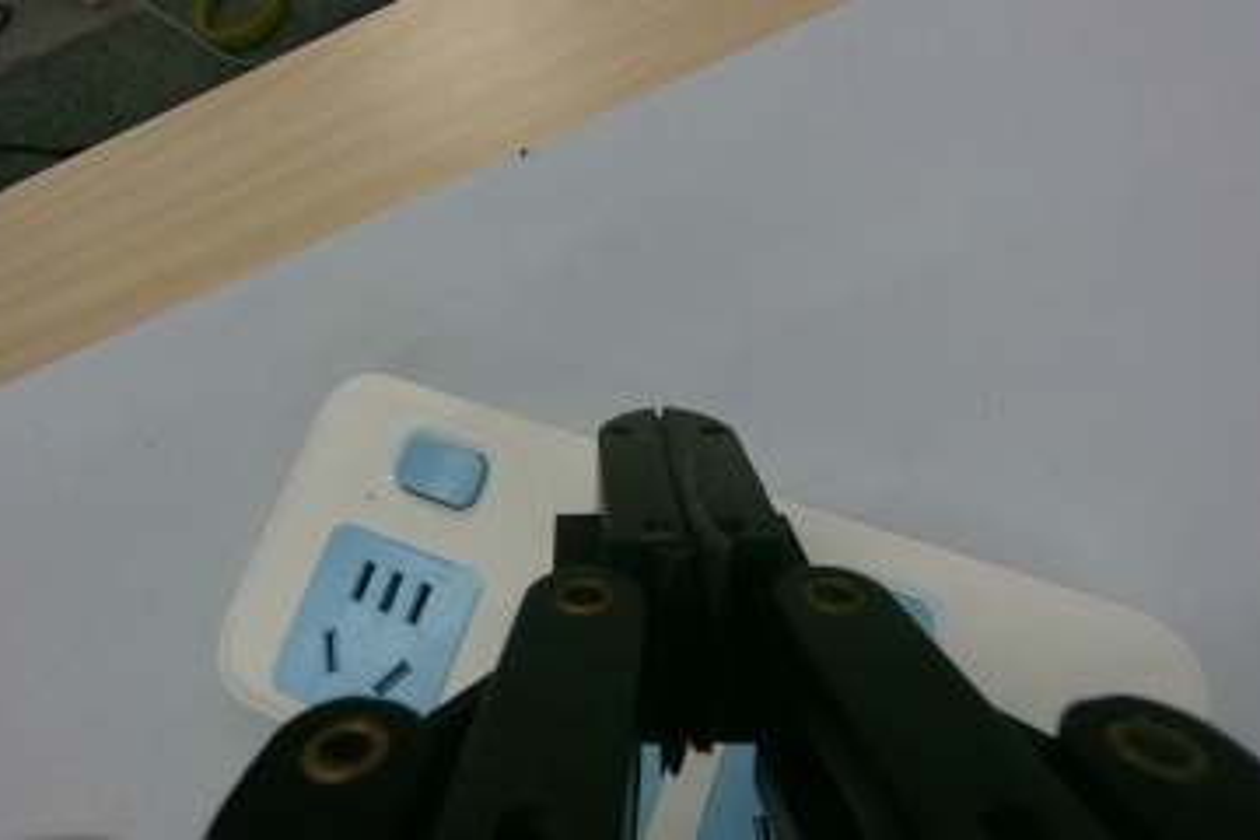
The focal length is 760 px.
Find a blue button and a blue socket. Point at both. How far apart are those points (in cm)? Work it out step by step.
Blue button: at (442, 470), depth: about 14.8 cm
Blue socket: at (376, 617), depth: about 14.3 cm
Offset in the image plane: about 3.0 cm
Depth offset = 14.8 - 14.3 = 0.5 cm
Total distance = sqrt(offset in the image plane^2 + depth offset^2) = sqrt(3.0^2 + 0.5^2) = 3.0 cm
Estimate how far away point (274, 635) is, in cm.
14.6
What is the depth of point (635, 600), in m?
0.07
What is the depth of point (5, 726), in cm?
18.2
